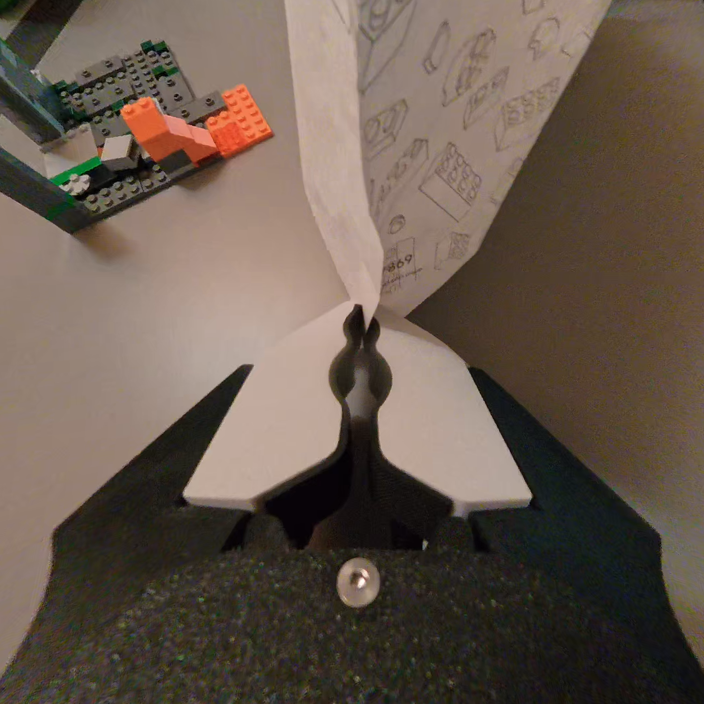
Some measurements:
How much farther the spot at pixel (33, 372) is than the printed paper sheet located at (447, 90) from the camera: 4 inches.
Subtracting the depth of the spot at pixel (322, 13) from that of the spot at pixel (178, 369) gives 4 inches.
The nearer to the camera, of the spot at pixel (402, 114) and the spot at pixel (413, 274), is the spot at pixel (402, 114).
